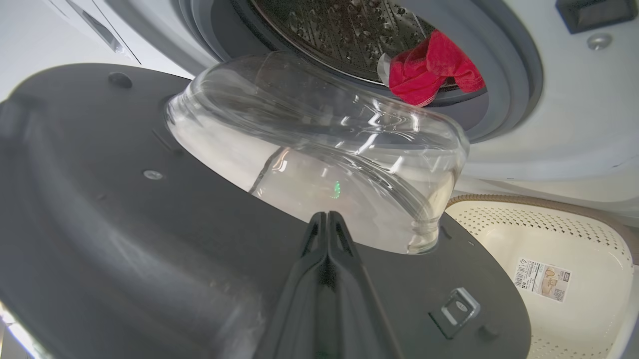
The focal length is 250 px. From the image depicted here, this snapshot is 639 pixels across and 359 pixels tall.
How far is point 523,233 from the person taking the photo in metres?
0.413

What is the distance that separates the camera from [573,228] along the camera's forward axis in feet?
1.217

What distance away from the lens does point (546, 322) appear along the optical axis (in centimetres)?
42.5

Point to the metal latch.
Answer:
(457, 308)

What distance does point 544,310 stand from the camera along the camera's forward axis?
1.421ft

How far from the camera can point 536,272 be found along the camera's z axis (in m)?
0.442

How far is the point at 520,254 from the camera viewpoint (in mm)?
425

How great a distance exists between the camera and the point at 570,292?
1.349 feet

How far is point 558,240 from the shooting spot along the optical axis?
1.362ft

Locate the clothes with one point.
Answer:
(429, 70)
